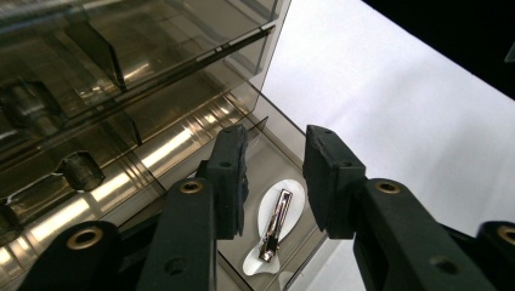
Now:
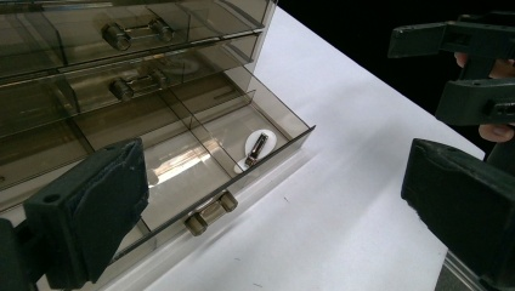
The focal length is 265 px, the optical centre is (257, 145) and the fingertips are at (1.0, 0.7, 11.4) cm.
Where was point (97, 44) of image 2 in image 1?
out of view
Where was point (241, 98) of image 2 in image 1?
[249, 125]
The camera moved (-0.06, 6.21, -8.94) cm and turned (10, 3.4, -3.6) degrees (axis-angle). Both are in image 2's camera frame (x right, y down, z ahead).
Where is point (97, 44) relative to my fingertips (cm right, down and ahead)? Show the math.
Same point in image 1: out of view, so can't triangulate
Estimated depth ≈ 13.0 cm
Right of the camera ≈ -7.9 cm
Down from the camera ≈ -5.1 cm
From the fingertips = (right, down, depth) - fingertips = (-7.9, -5.1, 13.0) - (1.0, 0.7, 11.4) = (-8.9, -5.8, 1.6) cm
Would the fingertips close on that exact spot? no
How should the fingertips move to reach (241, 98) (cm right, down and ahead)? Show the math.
Same point in image 1: (249, 125)
Lens distortion: small
Corrected for the turn = (249, 125) rotated by (-10, -3.4, 3.6) degrees = (233, 170)
Shift in y = 170 - 98 = 72 px
Pixels from centre = 170 - 145 = 25 px
Depth = (focal length * move down - pixels from centre * move ahead) / shift = (265 * 6.21 - 25 * (-8.94)) / 72 = (1645.65 - (-223.5)) / 72 = 1869.15 / 72 = 26.0 cm
Right of the camera = (x - centre x) * depth / focal length = (241 - 257) * 26.0 / 265 = -1.6 cm
Down from the camera = (y - centre y) * depth / focal length = (98 - 145) * 26.0 / 265 = -4.6 cm
From the fingertips = (right, down, depth) - fingertips = (-1.6, -4.6, 26.0) - (1.0, 0.7, 11.4) = (-2.6, -5.3, 14.6) cm
Would the fingertips close on that exact spot? no
